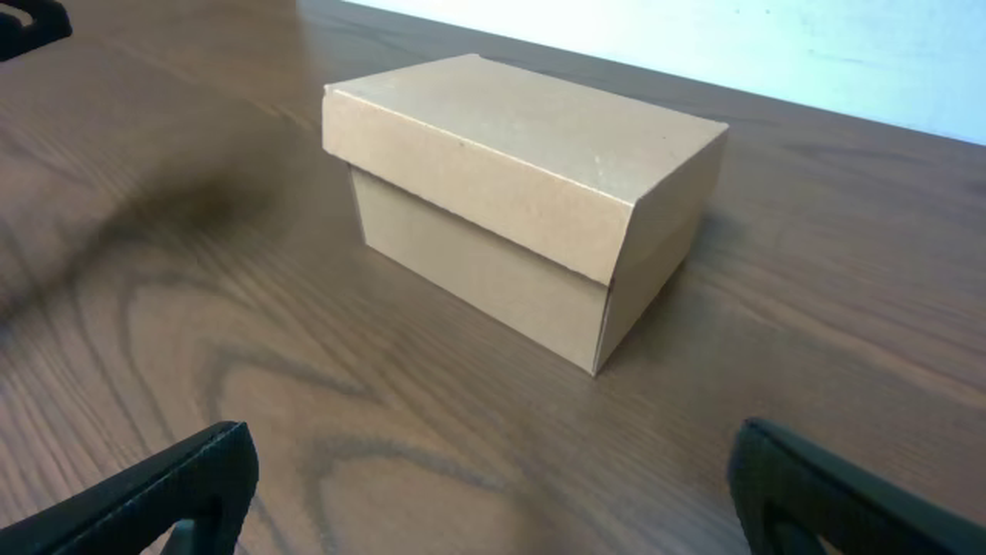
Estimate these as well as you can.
<question>is the box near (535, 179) left of the jaws
Answer in JSON.</question>
<answer>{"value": false}</answer>
<question>How far must you still advance to be level with the box? Answer in millimetres. Answer in JSON.</question>
<answer>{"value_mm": 148}</answer>
